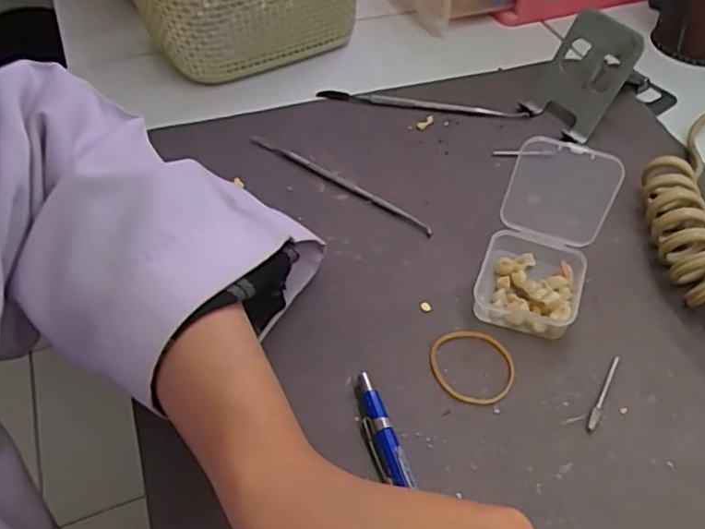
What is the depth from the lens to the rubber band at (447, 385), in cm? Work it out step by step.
Edge pixels: (430, 366), (515, 367)
Real size across the line of sight: about 4.4 cm
Apparent size = sqrt((515 - 430)^2 + (367 - 366)^2) = 85 px
Focal length: about 580 px
Distance = focal length * real size / apparent size = 580 * 4.4 / 85 = 30.0 cm
